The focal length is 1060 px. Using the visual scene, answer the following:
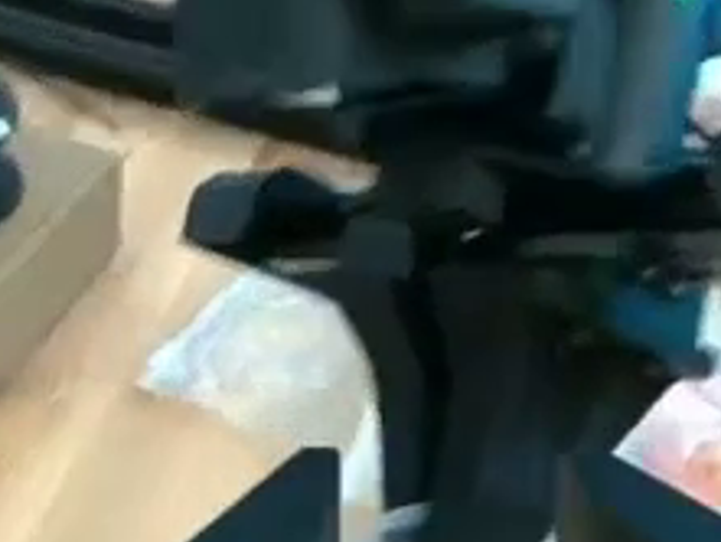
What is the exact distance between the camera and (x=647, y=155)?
0.197 meters

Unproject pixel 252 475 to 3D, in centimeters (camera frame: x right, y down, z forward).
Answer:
(-3.9, 7.4, 37.8)

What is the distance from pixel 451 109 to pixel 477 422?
0.058 metres

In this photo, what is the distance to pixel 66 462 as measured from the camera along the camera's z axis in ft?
1.211

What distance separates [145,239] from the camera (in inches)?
18.49

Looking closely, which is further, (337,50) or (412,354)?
(412,354)

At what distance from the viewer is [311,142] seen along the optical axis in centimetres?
54.8

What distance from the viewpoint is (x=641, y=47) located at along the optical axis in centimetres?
20.0

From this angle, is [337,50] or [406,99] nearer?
[337,50]

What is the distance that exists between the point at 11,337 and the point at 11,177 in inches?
2.33

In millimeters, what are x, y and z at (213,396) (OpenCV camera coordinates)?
(-56, 48, 401)

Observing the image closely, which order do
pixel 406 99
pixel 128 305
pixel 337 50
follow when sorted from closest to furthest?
1. pixel 337 50
2. pixel 406 99
3. pixel 128 305

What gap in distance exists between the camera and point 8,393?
0.389 meters

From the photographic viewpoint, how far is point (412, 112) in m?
0.202

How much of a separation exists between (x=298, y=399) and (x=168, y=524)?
74mm

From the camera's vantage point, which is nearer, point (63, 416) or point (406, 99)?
point (406, 99)

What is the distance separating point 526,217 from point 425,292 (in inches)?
0.98

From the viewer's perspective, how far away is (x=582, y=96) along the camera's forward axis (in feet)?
0.618

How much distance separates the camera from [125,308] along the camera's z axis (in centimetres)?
43.4

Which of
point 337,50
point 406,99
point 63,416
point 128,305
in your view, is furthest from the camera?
point 128,305

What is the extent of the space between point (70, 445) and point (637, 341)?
0.245 m

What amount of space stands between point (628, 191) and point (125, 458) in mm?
243

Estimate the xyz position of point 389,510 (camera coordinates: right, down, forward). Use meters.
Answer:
(0.006, 0.048, 0.208)
